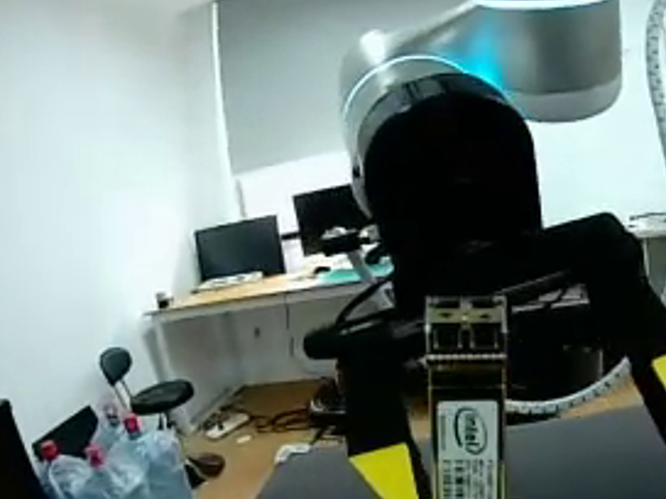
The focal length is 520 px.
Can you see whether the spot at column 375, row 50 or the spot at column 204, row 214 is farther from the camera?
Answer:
the spot at column 204, row 214
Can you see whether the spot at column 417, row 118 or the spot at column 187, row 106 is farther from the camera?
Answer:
the spot at column 187, row 106
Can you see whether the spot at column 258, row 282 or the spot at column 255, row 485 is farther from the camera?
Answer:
the spot at column 258, row 282
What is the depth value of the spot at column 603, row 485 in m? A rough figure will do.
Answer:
roughly 0.4 m
